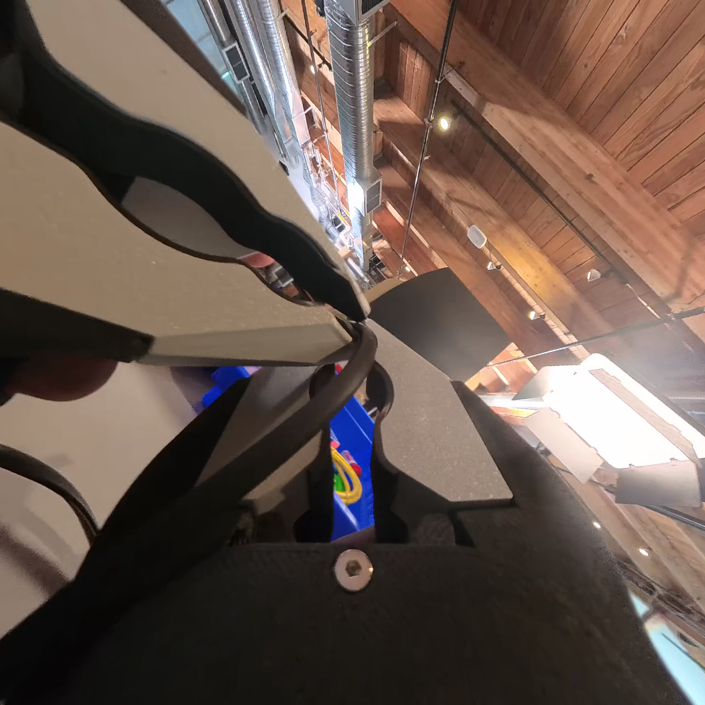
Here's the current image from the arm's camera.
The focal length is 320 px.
Find the distance between the spot at pixel 643,253 and the camera.
around 2238 millimeters
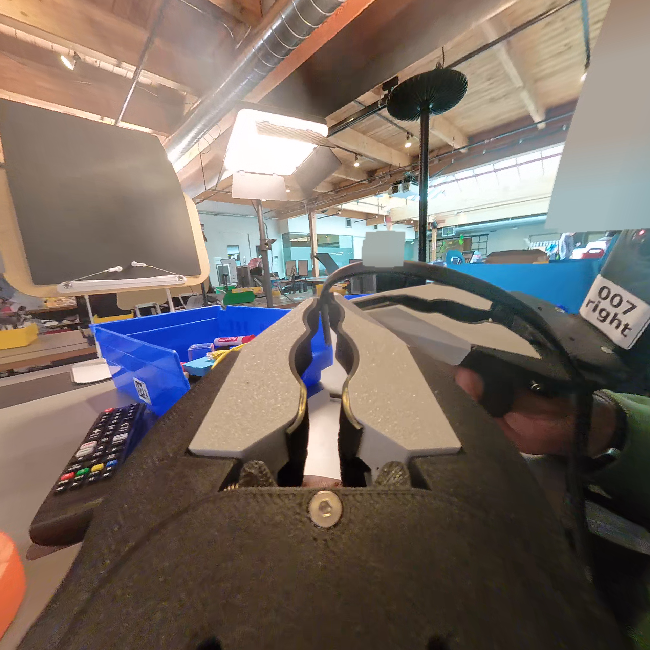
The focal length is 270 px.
Find the distance between the spot at pixel 441,125 and the camera.
around 4587 millimeters
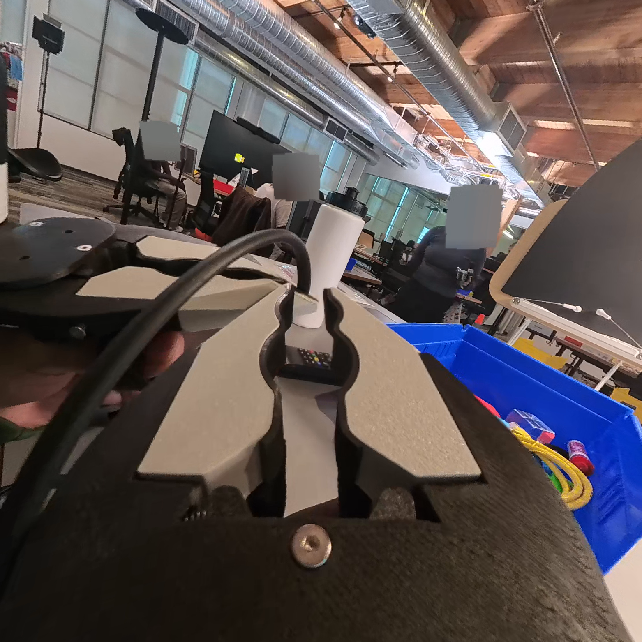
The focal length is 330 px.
Find the distance between the spot at pixel 283,42 and the camera.
around 4379 millimeters
